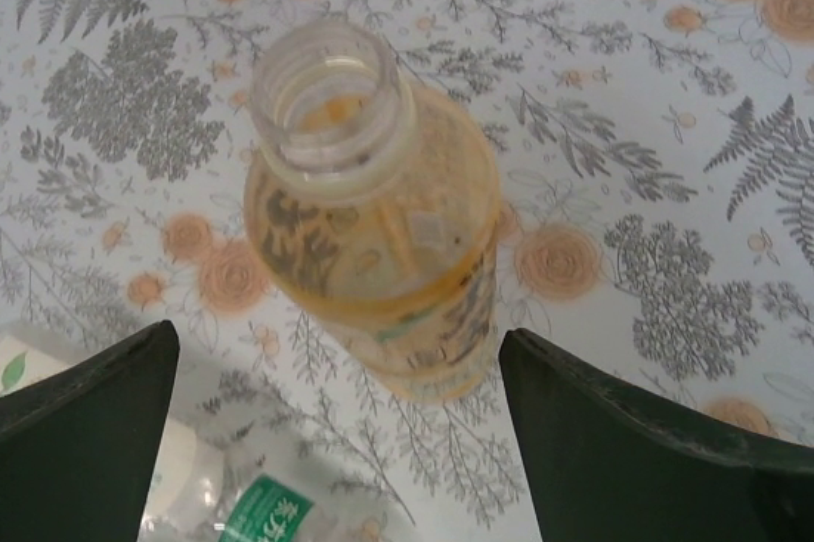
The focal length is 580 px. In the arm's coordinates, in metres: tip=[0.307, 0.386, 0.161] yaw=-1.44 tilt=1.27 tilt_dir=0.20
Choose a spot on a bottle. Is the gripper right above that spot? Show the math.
Bottle: at (370, 223)
Where the gripper would land: (337, 339)
Error right in the image ≈ 0.016 m
Error up in the image ≈ 0.013 m
Image right, in the arm's axes = (cos(yaw), sin(yaw)) = (cos(-1.44), sin(-1.44)) = (0.130, -0.991)
Image up, in the arm's axes = (-sin(yaw), cos(yaw)) = (0.991, 0.130)
Move = error right · image right + error up · image up = 0.016 · (0.130, -0.991) + 0.013 · (0.991, 0.130) = (0.015, -0.014) m
Goal = tip + move = (0.307, 0.386) + (0.015, -0.014) = (0.322, 0.372) m
Distance to move = √(0.015² + (-0.014)²) = 0.021 m
Lined up (within 0.02 m)? 0.021 ≥ 0.02, so no
